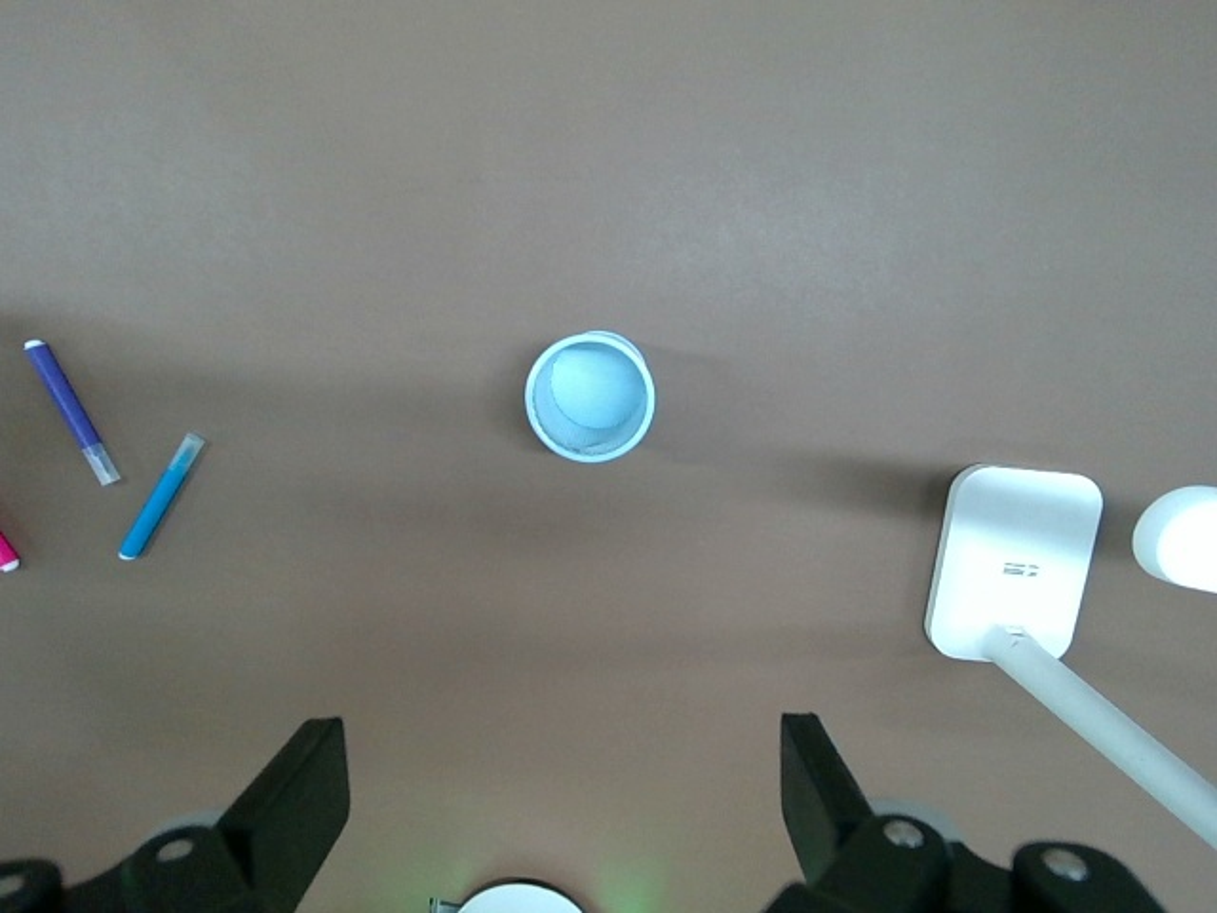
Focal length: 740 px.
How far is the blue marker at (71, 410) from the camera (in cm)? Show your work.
True size ≈ 13.2 cm
Edges: (32, 341), (112, 481)
Apparent size = √((112 − 32)² + (481 − 341)²) = 161 px
Distance = focal length × true size ÷ apparent size = 740 × 13.2 ÷ 161 = 60.7 cm
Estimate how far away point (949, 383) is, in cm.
59.1
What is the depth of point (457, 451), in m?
0.623
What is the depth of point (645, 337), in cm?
59.6
